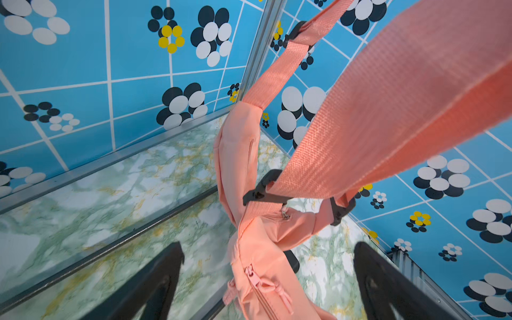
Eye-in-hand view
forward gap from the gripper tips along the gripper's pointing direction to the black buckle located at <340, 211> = 116 millimeters
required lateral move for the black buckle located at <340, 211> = right
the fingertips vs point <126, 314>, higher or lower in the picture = higher
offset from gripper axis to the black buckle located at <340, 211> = 101 millimeters right, 87 millimeters down
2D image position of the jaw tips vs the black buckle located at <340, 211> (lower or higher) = lower
